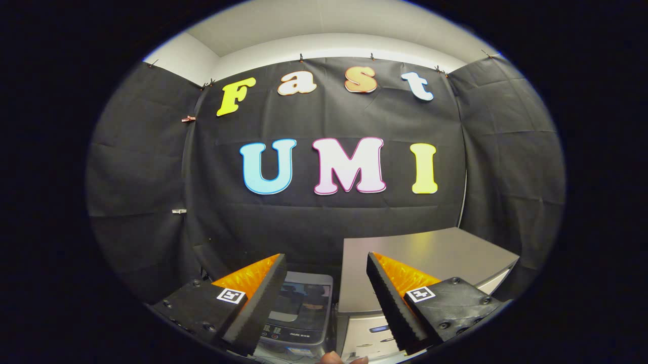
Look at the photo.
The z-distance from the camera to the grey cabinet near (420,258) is 28.5 centimetres.
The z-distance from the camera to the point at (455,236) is 36.0 centimetres.
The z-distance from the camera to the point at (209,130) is 83.2 centimetres.
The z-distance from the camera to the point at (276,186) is 82.0 centimetres.
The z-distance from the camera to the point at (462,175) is 76.4 centimetres.
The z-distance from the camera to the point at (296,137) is 81.1 centimetres.
